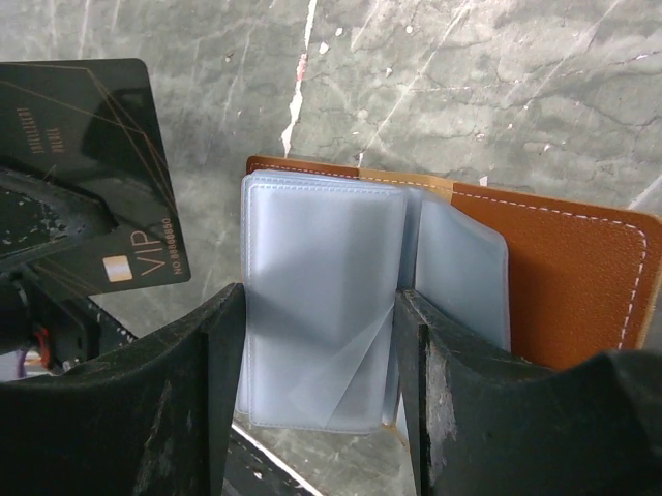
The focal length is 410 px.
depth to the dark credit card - 13.0 cm
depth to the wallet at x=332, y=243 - 13.9 cm
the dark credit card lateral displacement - left: 8.1 cm
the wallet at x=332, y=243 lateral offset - right: 0.1 cm
